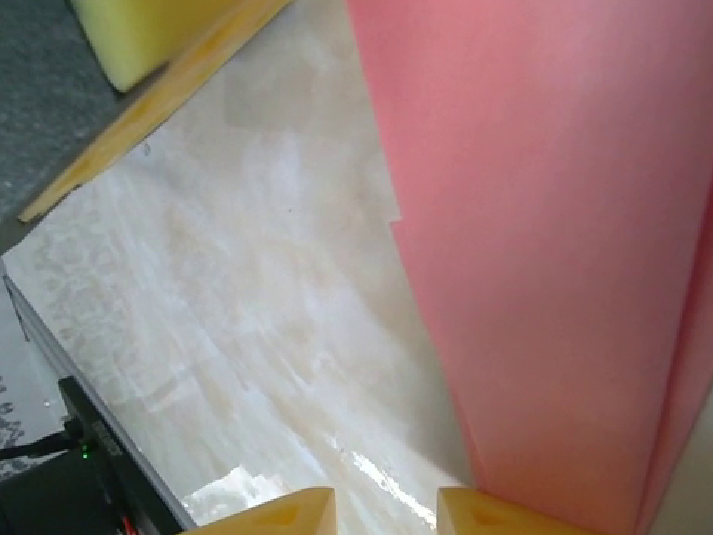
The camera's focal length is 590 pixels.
how much deeper in the frame is the spot at <169, 332> than the spot at <647, 356>
Round it.
13 cm
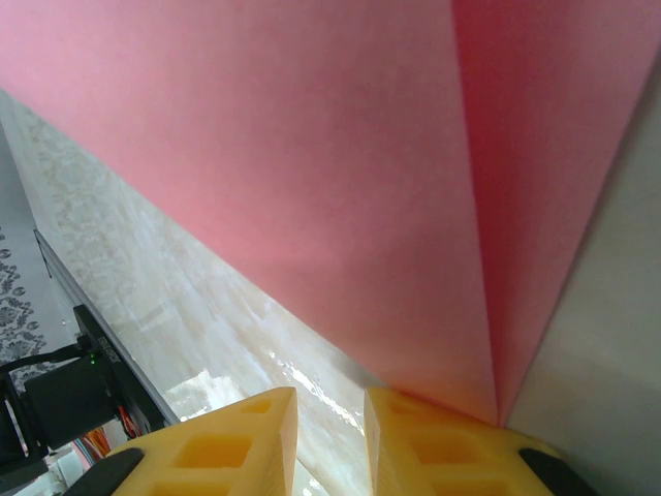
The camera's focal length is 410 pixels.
how much deeper in the frame is the spot at <312, 361> than the spot at <380, 266>
Round it.
3 cm
